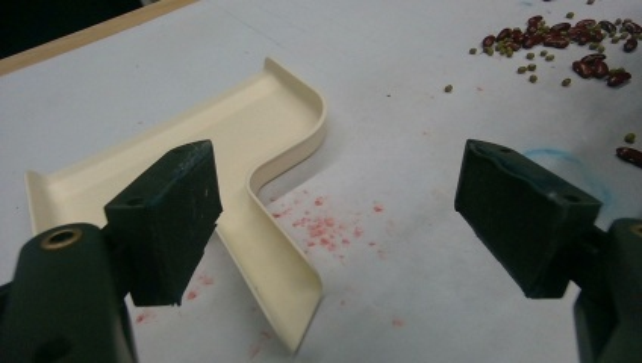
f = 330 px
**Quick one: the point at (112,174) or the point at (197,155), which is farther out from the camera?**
point at (112,174)

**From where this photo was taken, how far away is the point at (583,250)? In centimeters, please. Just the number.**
6.9

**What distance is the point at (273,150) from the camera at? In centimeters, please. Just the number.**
21.1

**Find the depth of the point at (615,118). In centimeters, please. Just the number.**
20.1

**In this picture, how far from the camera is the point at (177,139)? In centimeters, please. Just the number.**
22.6

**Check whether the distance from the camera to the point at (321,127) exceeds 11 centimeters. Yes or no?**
Yes.

